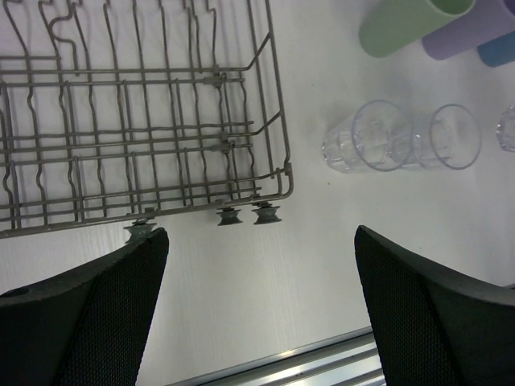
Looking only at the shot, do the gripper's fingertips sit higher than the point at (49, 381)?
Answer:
Yes
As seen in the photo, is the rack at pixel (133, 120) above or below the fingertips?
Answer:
Above
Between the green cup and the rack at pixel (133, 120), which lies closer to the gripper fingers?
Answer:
The rack
